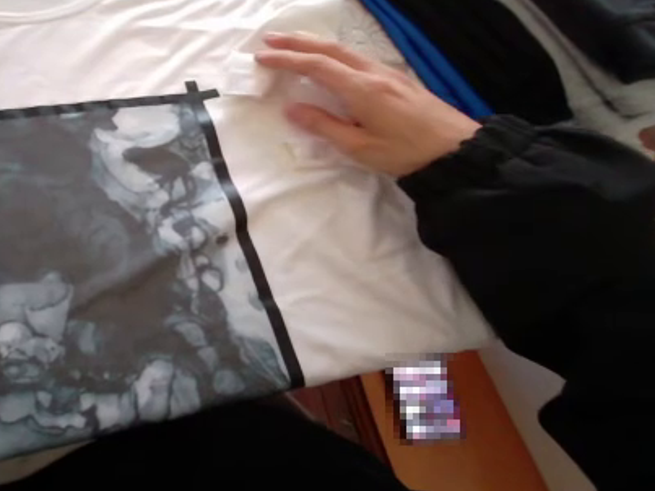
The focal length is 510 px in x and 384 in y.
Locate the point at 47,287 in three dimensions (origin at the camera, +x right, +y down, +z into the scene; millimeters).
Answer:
(-157, 35, 265)

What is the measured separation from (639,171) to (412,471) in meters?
0.538

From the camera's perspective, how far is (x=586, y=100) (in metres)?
0.400

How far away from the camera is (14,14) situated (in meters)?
0.287

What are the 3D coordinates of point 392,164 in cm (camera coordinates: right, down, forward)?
(3.6, -6.5, 32.3)

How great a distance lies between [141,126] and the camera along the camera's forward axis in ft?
1.020

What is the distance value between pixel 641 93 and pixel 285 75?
0.232 meters

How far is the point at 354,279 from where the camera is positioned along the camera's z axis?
0.355 metres

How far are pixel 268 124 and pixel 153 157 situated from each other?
89mm

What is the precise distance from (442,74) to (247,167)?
203 mm

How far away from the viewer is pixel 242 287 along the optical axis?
32.1cm

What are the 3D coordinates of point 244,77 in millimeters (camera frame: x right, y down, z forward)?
(-54, -153, 334)

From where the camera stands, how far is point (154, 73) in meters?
0.325

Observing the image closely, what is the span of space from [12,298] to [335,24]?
0.352 metres

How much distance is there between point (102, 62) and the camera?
0.308 meters

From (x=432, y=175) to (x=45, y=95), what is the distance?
25.3 cm

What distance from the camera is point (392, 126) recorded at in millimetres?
311

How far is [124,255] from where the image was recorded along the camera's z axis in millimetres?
289
